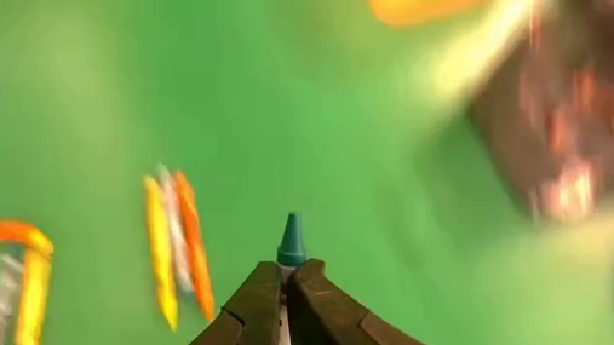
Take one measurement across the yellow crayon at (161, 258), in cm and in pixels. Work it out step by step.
Real span ≈ 9.7 cm
Edge pixels: (152, 178), (169, 325)
Span in pixels = √((169 − 152)² + (325 − 178)²) = 148 px
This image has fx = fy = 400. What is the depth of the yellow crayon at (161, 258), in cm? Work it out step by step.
Depth = focal length × real span ÷ span in pixels = 400 × 9.7 ÷ 148 = 26.2 cm
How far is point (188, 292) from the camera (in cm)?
24.7
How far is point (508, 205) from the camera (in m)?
0.295
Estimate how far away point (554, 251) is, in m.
0.288
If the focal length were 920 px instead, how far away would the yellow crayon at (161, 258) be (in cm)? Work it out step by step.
Depth = focal length × real span ÷ span in pixels = 920 × 9.7 ÷ 148 = 60.3 cm
